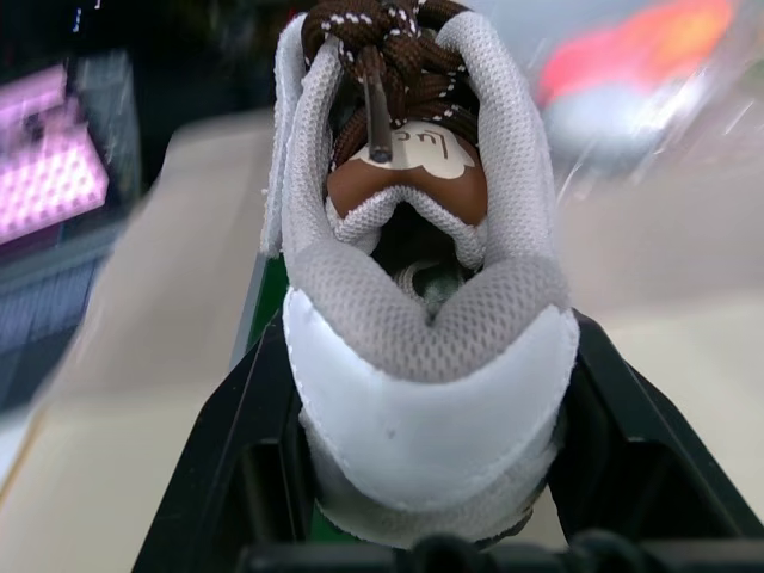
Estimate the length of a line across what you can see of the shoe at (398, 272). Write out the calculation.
Physical span ≈ 3.9 cm
Edge pixels: (288, 291), (555, 246)
Span in the image = √((555 - 288)² + (291 - 246)²) = 271 px
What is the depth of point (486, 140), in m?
0.08
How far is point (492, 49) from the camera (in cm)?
8.4
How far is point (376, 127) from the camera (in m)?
0.08
